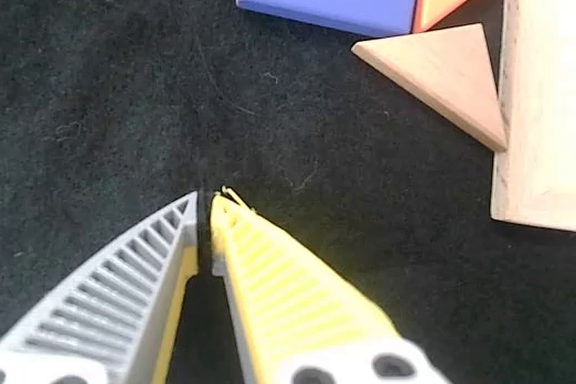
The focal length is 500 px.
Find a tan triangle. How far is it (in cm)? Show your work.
Pixel: (443, 66)
Opposite edges: (425, 103), (480, 24)
Apparent size = sqrt((480 - 425)^2 + (103 - 24)^2) = 96 px
Real size ≈ 2.6 cm
Depth = focal length * real size / apparent size = 500 * 2.6 / 96 = 13.5 cm
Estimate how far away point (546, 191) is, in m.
0.133
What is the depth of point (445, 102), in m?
0.134
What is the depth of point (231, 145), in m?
0.138
